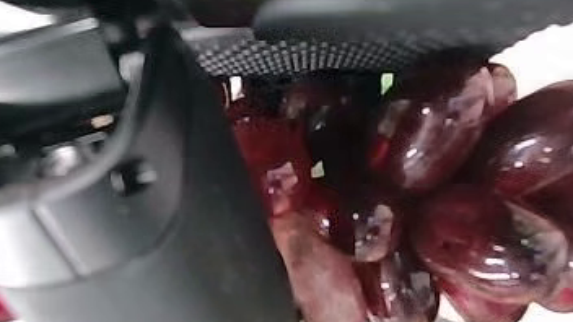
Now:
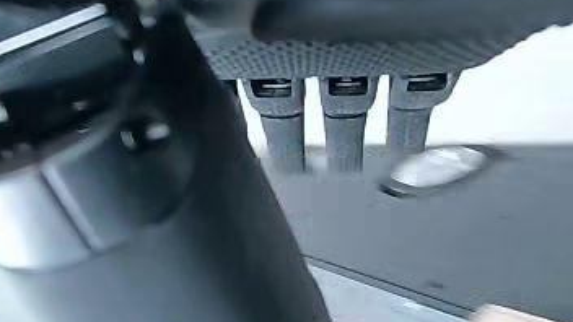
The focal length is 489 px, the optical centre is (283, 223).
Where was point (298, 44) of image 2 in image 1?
on the gripper
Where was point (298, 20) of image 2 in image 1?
on the gripper
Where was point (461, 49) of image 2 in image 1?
on the gripper
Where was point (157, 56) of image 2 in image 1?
on the gripper
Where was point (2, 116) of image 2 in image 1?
on the gripper
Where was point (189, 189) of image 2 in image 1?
on the gripper
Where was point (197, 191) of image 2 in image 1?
on the gripper
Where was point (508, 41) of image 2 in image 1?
on the gripper
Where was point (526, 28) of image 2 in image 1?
on the gripper
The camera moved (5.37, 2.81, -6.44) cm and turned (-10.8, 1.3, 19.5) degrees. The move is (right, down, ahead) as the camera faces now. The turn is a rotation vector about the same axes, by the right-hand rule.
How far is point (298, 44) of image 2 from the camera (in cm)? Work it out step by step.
Match in image 1: it moves with the camera, so can't triangulate
Estimated depth ≈ 6.8 cm
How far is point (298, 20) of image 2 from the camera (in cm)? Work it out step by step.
Match in image 1: it moves with the camera, so can't triangulate
Estimated depth ≈ 5.9 cm
